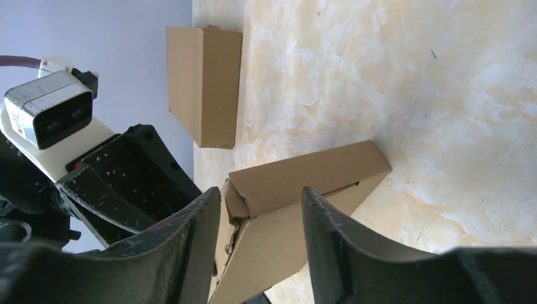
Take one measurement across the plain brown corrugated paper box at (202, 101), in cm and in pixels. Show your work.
Actual span ≈ 17.7 cm
Endpoints: (202, 146), (204, 29)
Span in the image = √((204 - 202)² + (146 - 29)²) = 117 px
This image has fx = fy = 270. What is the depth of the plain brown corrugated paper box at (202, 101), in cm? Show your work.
Distance = focal length · actual span / span in the image = 270 · 17.7 / 117 = 40.8 cm
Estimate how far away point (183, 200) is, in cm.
23.0
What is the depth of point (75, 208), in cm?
19.1
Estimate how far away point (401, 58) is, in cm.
19.9
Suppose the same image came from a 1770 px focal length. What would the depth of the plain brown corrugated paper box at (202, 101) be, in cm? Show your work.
Distance = focal length · actual span / span in the image = 1770 · 17.7 / 117 = 267.8 cm
